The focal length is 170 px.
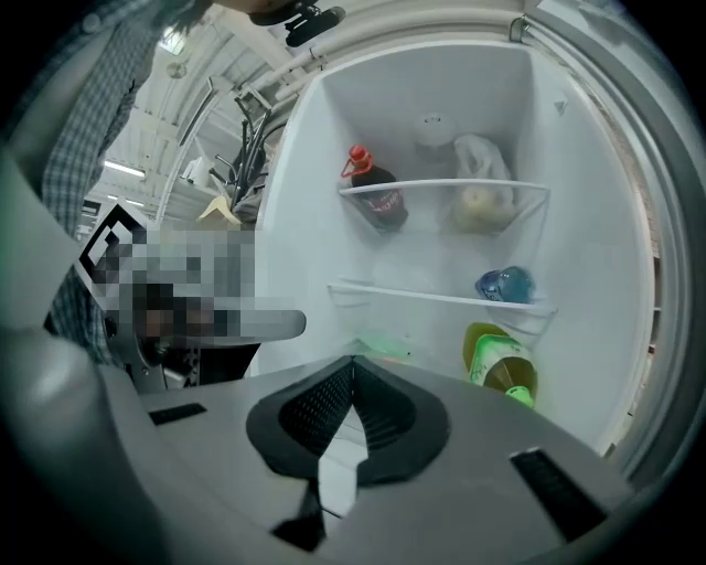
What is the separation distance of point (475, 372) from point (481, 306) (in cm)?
26.2

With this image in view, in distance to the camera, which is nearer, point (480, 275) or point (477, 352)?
point (477, 352)

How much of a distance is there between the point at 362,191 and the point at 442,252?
319mm

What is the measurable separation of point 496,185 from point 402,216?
28.5cm

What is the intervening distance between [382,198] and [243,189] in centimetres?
52.2

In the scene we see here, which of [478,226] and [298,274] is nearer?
[298,274]

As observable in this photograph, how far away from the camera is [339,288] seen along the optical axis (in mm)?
367

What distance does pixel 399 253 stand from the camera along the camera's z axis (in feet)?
1.757

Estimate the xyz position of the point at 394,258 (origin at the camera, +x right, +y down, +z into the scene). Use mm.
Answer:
(133, -63, 543)

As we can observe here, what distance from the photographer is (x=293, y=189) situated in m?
0.227

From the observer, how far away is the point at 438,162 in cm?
40.0

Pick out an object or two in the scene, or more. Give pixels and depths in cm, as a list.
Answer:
- red-capped dark bottle [375,194]: 33.4 cm
- white bag [482,205]: 30.1 cm

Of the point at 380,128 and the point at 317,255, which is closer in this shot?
the point at 317,255

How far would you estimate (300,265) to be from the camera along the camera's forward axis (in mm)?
259

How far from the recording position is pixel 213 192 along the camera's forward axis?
0.720 metres

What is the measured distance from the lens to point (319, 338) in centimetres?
31.6

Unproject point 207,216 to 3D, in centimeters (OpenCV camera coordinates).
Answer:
(-52.2, -21.7, 46.3)

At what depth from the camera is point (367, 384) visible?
0.088 m
